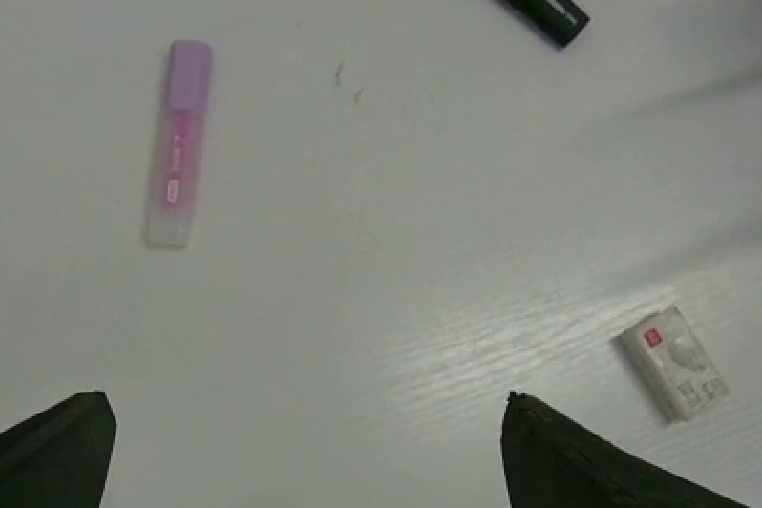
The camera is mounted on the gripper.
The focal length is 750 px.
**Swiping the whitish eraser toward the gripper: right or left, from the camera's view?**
Left

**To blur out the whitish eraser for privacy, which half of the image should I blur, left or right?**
Right

